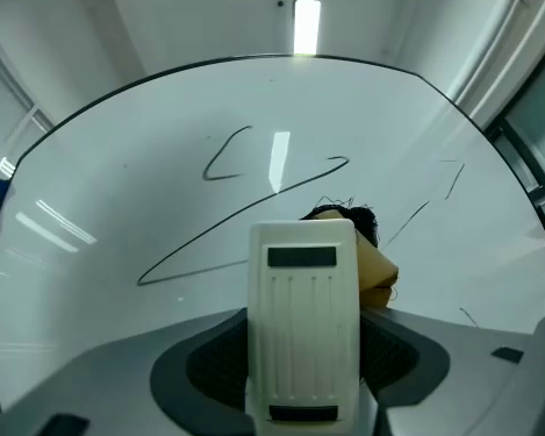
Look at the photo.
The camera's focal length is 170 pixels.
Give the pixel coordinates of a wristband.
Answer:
The camera can't see the wristband from here.
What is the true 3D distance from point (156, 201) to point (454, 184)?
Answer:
Approximately 34.6 centimetres.
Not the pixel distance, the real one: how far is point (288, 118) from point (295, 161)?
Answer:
7.5 centimetres or so.
